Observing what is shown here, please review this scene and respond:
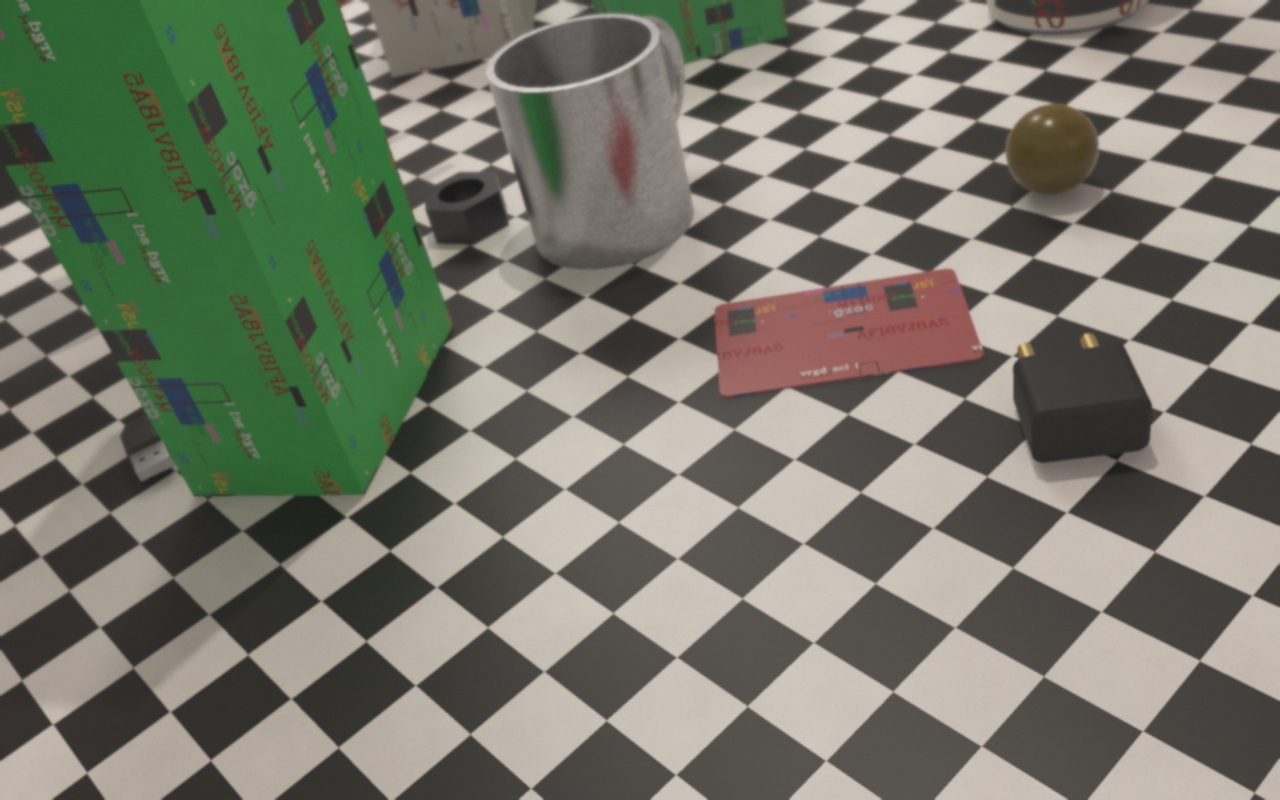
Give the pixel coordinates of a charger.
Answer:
[1081, 402]

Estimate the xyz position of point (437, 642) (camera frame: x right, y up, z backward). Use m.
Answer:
(-0.057, -0.068, -0.348)

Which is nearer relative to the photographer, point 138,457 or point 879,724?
point 879,724

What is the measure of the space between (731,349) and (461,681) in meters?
0.154

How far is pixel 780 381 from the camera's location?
0.408m

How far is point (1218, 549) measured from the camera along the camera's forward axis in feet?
1.048

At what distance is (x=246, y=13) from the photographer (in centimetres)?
34.8

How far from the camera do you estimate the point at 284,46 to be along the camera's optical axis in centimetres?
36.6

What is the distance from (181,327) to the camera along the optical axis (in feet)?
1.222

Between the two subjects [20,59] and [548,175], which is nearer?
[20,59]

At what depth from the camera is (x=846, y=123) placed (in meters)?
0.542

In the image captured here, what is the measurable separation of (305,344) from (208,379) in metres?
0.037

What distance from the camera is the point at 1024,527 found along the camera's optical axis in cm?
33.8

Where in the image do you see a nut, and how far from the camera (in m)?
(466, 208), 0.513 m

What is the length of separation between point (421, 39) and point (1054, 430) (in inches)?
17.91

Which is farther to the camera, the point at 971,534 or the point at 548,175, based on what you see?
the point at 548,175

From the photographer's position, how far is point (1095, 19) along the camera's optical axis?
557mm

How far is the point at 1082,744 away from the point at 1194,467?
0.327 feet

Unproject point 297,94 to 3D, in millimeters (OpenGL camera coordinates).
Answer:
(-103, 92, -373)
